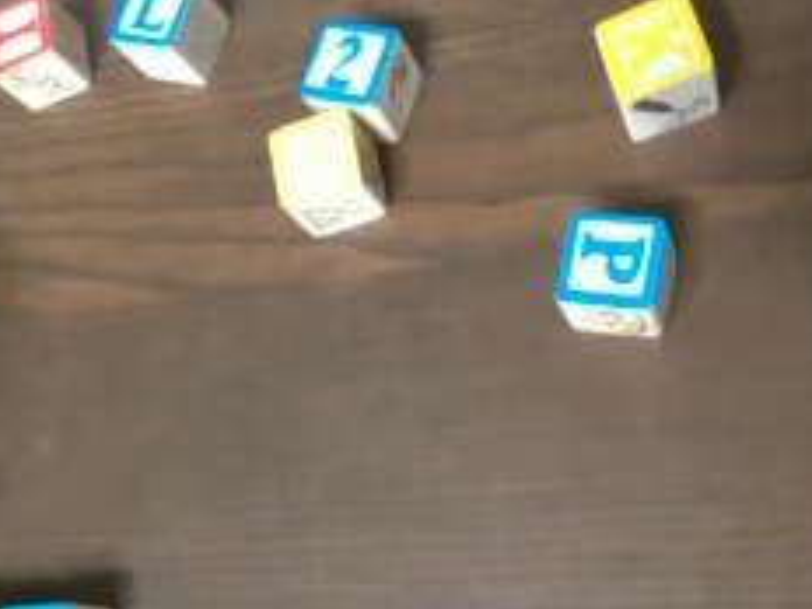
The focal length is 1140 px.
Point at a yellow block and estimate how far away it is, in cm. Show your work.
Pixel: (649, 40)
Edges: (608, 64), (699, 28)
Size in pixels = sqrt((699 - 608)^2 + (64 - 28)^2) = 98 px
Actual size ≈ 2.9 cm
Depth = focal length * actual size / size in pixels = 1140 * 2.9 / 98 = 33.7 cm
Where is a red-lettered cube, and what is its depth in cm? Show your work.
Pixel: (33, 40)
Edges: (11, 5), (58, 99)
Size in pixels = sqrt((58 - 11)^2 + (99 - 5)^2) = 105 px
Actual size ≈ 4.0 cm
Depth = focal length * actual size / size in pixels = 1140 * 4.0 / 105 = 43.4 cm
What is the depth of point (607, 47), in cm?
35.9
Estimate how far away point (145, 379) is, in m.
0.429
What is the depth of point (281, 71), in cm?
43.8
